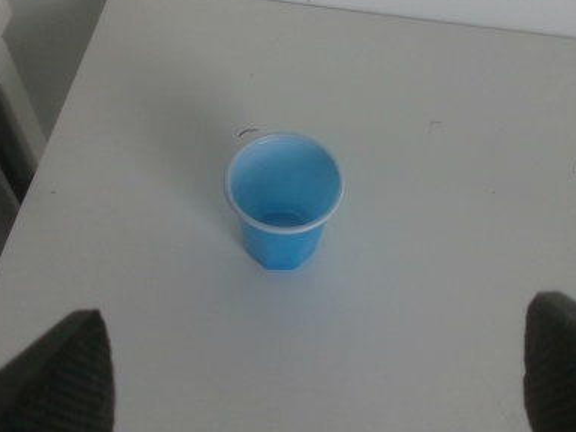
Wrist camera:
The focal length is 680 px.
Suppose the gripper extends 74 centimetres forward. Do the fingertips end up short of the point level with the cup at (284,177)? no
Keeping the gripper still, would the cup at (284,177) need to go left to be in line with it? no
